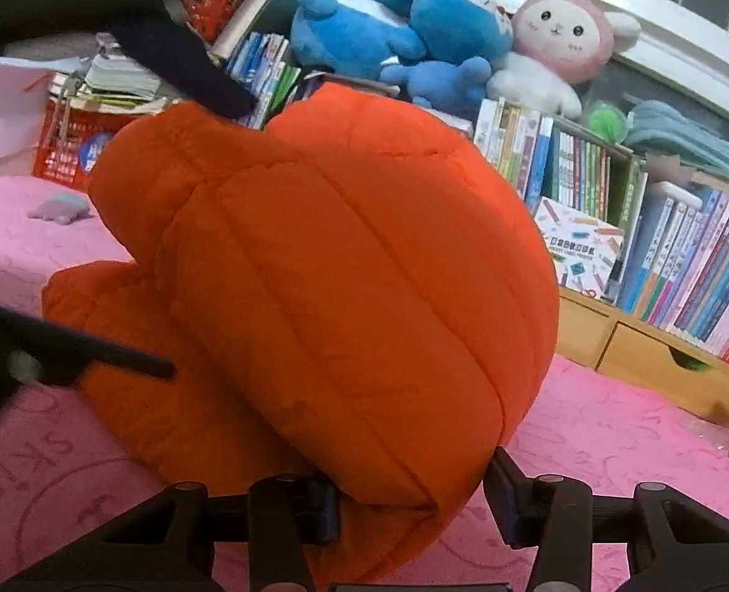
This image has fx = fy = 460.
The spot at (173, 505) is at a depth of 80 mm.
The pink rabbit-print blanket at (631, 436) is at a depth of 359 mm.
The bookshelf at (693, 268) is at a depth of 492 mm.
The orange puffy jacket at (339, 293) is at a depth of 122 mm.
The spot at (697, 264) is at a depth of 490 mm.
